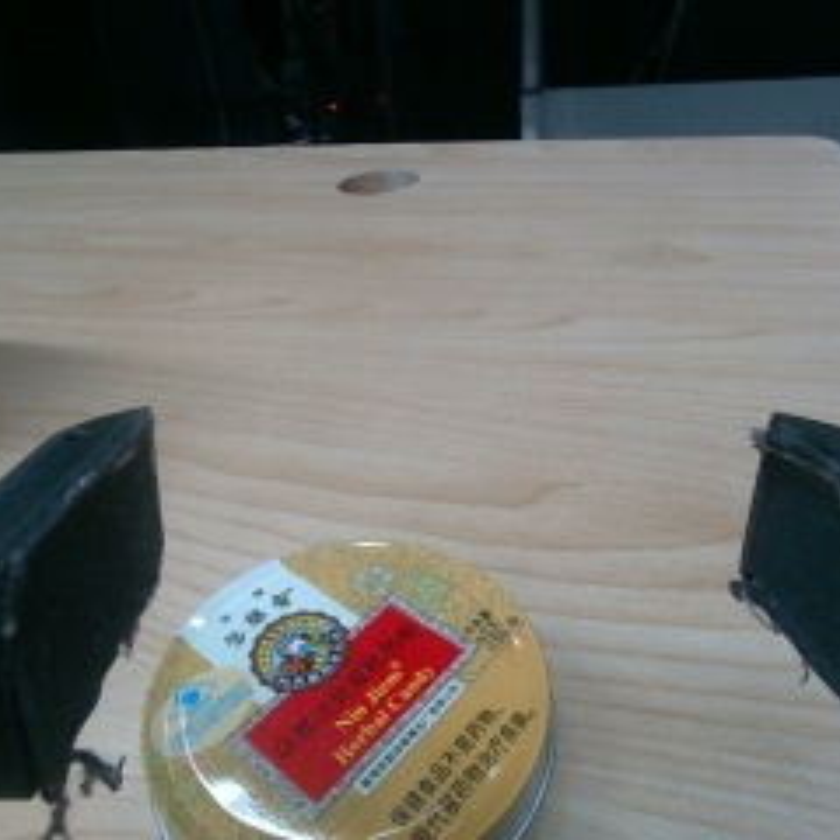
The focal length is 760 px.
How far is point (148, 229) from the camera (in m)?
0.434
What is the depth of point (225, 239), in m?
0.404
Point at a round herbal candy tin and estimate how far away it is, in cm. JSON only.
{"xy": [348, 722], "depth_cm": 12.5}
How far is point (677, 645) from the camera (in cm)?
15.8
